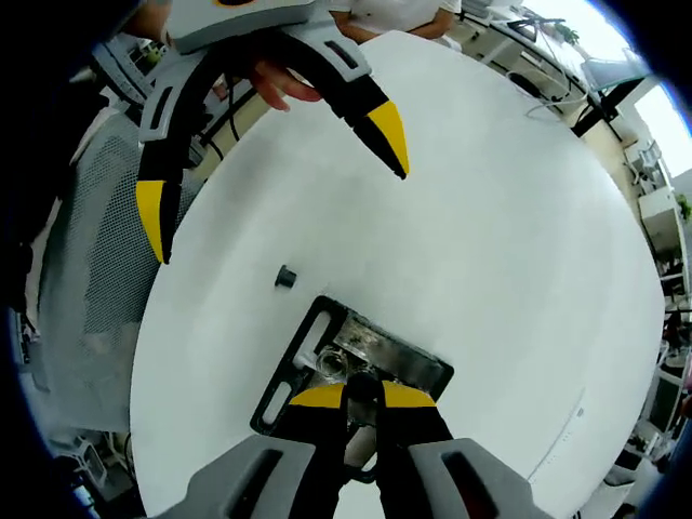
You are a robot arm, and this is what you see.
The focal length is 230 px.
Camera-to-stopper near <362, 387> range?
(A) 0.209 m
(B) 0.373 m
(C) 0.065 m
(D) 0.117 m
(D)
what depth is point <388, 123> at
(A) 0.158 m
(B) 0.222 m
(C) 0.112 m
(C)
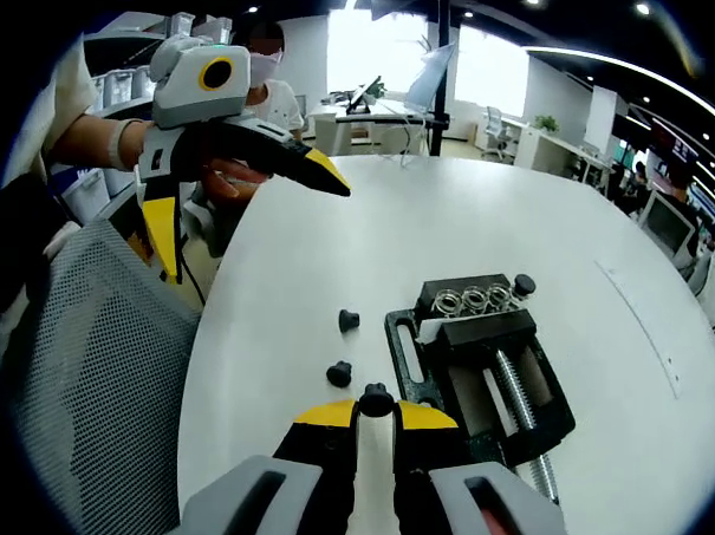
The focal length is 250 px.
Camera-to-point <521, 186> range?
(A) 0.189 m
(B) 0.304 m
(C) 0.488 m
(C)
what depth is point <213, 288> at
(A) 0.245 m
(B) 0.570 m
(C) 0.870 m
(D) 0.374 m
(A)
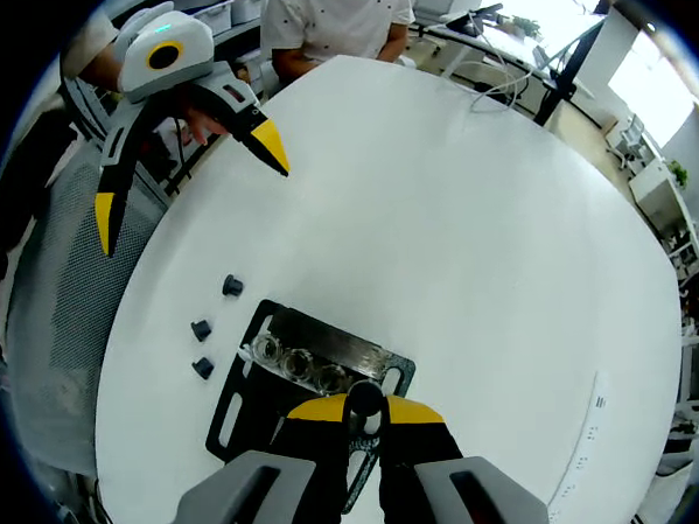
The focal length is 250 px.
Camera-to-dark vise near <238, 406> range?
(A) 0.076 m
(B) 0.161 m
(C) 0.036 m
(B)
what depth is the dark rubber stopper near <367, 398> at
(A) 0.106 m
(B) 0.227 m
(A)
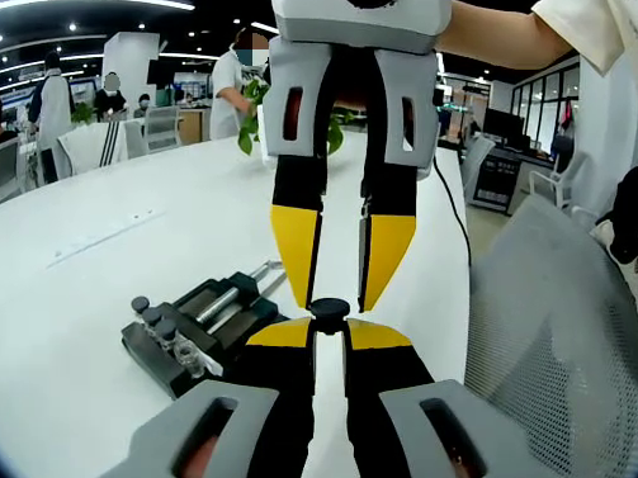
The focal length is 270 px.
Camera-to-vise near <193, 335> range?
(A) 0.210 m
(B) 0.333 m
(A)
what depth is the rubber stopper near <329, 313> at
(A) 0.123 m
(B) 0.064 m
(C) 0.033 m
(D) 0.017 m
(A)
